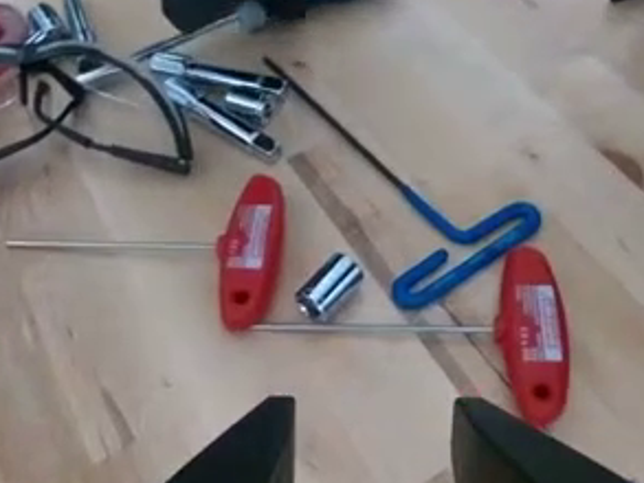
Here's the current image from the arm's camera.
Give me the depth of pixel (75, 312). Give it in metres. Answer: 0.296m.
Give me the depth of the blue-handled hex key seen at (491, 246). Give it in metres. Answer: The blue-handled hex key seen at (491, 246) sits about 0.306m away.
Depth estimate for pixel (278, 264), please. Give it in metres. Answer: Roughly 0.299m.
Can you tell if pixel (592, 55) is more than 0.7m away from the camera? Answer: no
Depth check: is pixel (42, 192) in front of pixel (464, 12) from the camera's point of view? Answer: yes
